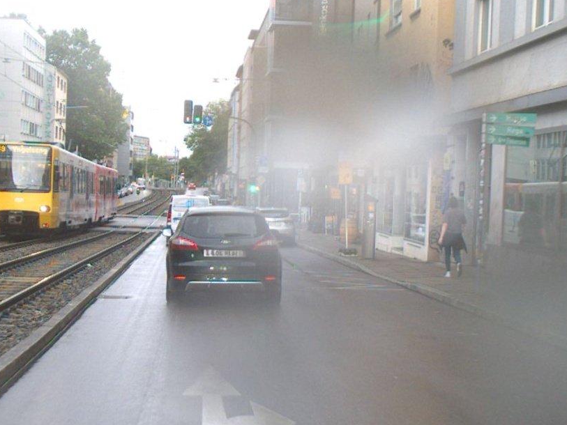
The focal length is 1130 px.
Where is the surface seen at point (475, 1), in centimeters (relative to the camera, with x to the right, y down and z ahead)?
(456, -480, 2698)

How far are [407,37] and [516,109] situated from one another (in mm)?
13596

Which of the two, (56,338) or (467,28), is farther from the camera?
(467,28)

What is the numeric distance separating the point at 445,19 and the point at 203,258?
16223 millimetres

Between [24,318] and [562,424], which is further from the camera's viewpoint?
[24,318]

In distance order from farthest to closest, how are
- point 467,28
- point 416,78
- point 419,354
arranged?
point 416,78 > point 467,28 > point 419,354

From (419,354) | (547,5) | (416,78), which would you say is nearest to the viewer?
(419,354)

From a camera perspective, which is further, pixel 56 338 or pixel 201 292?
pixel 201 292

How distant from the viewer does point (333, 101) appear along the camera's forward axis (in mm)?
52273

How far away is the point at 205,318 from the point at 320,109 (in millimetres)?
36650

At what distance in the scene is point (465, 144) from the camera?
92.1 ft

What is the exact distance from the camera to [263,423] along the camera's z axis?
816 centimetres

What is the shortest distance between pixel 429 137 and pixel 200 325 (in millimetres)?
16945

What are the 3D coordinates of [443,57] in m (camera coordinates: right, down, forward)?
(4.33, -4.01, 30.70)

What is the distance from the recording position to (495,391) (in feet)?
32.7

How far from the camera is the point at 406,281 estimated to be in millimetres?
23327

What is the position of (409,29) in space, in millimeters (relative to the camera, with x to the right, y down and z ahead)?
(3871, -5396, 34970)

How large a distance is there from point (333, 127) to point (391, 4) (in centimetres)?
1520

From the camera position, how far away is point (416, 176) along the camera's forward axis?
33.8 metres

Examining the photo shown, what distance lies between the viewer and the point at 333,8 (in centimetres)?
5164

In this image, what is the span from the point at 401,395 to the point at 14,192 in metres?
34.3

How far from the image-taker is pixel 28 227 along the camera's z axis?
139 feet

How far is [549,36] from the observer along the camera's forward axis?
21.0 m
